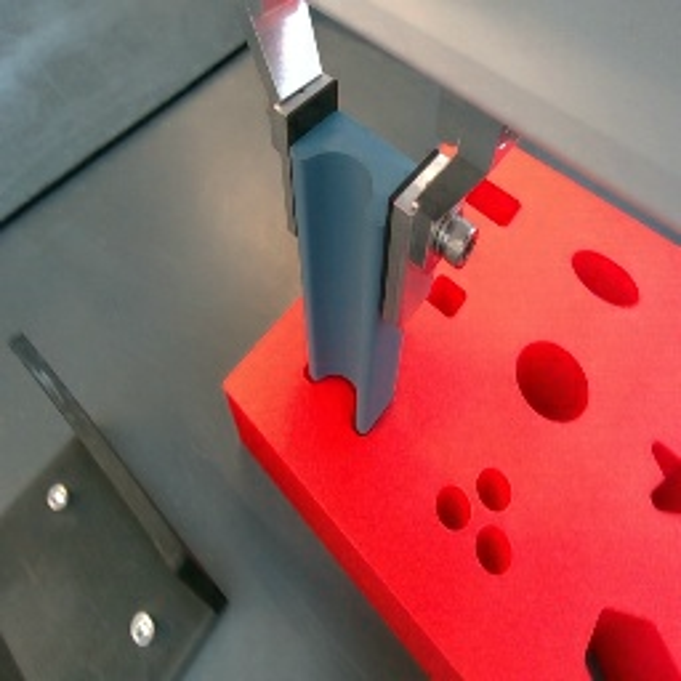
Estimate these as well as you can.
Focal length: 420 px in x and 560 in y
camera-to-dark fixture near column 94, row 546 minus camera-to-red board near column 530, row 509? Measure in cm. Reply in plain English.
The dark fixture near column 94, row 546 is 3.4 cm farther back.
